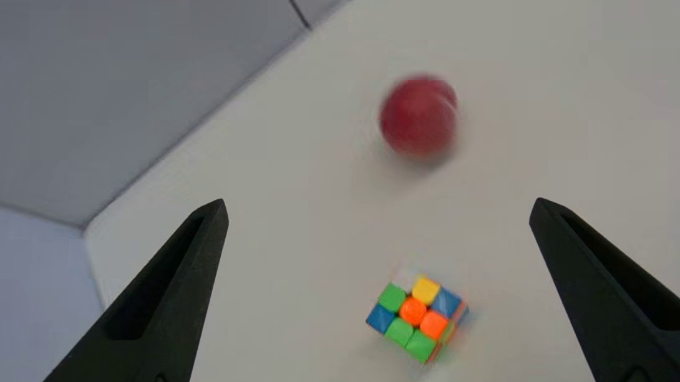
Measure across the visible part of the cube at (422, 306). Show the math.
Actual size ≈ 5.5 cm
Endpoints: (396, 343), (439, 283)
Apparent size = √((439 - 396)² + (343 - 283)²) = 74 px
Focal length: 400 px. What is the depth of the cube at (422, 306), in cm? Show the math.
Distance from the camera = focal length × actual size / apparent size = 400 × 5.5 / 74 = 29.7 cm
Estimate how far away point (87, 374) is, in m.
0.065
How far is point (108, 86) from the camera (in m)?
0.426
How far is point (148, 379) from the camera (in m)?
0.070
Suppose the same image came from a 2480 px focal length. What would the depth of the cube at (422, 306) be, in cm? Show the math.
Distance from the camera = focal length × actual size / apparent size = 2480 × 5.5 / 74 = 184.3 cm
